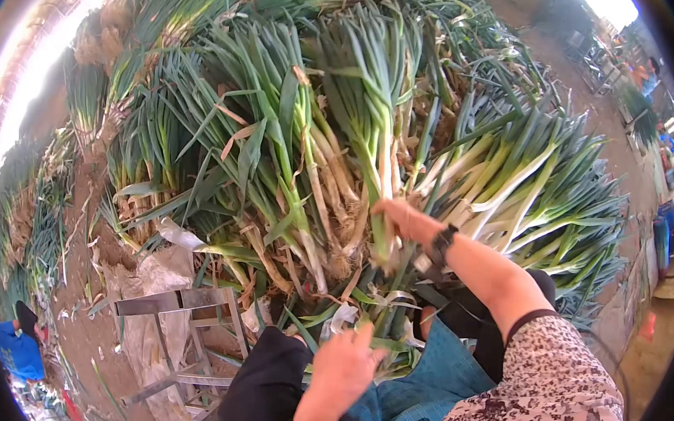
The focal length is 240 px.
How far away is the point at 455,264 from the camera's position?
13.90 inches

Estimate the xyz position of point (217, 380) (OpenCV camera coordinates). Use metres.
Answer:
(-0.321, 0.452, 0.462)

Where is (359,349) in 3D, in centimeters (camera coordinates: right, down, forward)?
(2.9, 17.6, 26.7)

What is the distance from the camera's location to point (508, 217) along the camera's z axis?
1.905 ft

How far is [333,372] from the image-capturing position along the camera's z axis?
24.8 centimetres

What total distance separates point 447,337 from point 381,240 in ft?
0.899

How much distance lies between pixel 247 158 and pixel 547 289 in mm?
710

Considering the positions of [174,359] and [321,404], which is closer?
[321,404]

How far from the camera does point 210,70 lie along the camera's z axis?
0.664 metres

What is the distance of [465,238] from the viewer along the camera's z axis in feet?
1.122

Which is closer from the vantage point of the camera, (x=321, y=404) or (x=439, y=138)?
(x=321, y=404)

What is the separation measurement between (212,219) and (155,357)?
0.666 m

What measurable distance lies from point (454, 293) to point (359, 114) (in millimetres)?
592

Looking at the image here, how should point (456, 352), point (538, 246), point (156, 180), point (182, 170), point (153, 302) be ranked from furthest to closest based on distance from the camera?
point (182, 170)
point (156, 180)
point (538, 246)
point (153, 302)
point (456, 352)

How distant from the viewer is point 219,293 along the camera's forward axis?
524mm

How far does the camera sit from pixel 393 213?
45.6cm

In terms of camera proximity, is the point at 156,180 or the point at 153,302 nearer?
the point at 153,302

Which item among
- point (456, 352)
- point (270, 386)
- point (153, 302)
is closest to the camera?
point (270, 386)

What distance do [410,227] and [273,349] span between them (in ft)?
1.313

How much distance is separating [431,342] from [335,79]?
82.8 centimetres

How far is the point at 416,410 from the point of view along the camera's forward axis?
299 mm

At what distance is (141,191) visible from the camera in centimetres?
68.5

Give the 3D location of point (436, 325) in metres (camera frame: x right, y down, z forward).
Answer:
(0.249, 0.282, 0.510)
